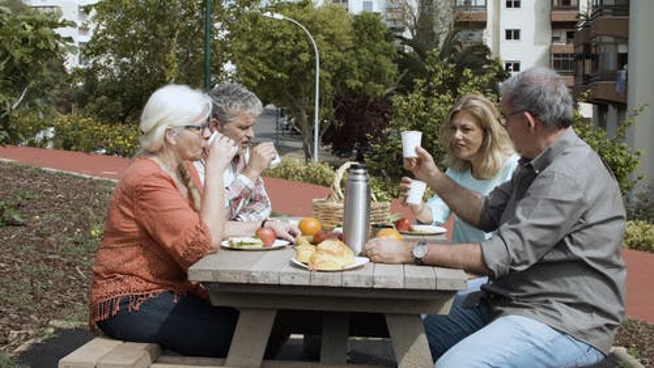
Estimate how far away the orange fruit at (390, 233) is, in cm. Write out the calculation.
Opposite edges: (376, 234), (401, 236)
True span ~ 11.9 cm
Apparent span = sqrt((401 - 376)**2 + (236 - 234)**2) = 25 px
Focal length ~ 910 px
Depth = focal length * true span / apparent span = 910 * 11.9 / 25 = 433.2 cm
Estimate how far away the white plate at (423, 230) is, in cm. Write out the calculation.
Opposite edges: (400, 230), (446, 230)
True span ~ 25.6 cm
Apparent span = 446 - 400 = 46 px
Depth = focal length * true span / apparent span = 910 * 25.6 / 46 = 506.4 cm
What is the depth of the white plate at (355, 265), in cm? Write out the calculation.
Opposite edges: (291, 263), (369, 262)
True span ~ 31.6 cm
Apparent span = sqrt((369 - 291)**2 + (263 - 262)**2) = 78 px
Depth = focal length * true span / apparent span = 910 * 31.6 / 78 = 368.7 cm
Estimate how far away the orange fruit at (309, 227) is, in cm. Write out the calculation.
Opposite edges: (297, 226), (321, 226)
True span ~ 12.6 cm
Apparent span = 321 - 297 = 24 px
Depth = focal length * true span / apparent span = 910 * 12.6 / 24 = 477.8 cm
